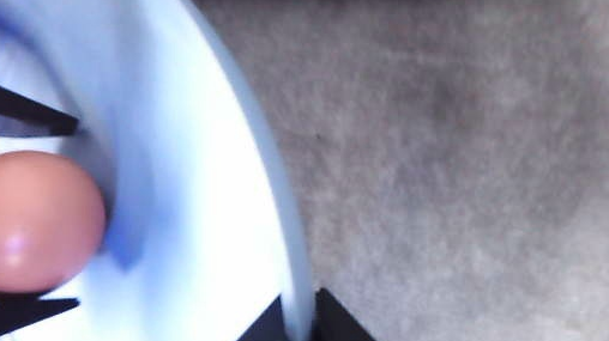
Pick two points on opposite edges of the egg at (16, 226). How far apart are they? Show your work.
True size ≈ 4.1 cm
Edges: (6, 153), (27, 295)
Size in the image = √((27 - 6)² + (295 - 153)²) = 144 px
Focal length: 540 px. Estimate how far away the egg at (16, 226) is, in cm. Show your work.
Depth = focal length × true size / size in the image = 540 × 4.1 / 144 = 15.4 cm
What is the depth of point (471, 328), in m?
0.182
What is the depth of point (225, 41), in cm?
25.0
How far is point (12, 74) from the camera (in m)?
0.188
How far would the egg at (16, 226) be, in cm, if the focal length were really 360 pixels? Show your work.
Depth = focal length × true size / size in the image = 360 × 4.1 / 144 = 10.2 cm
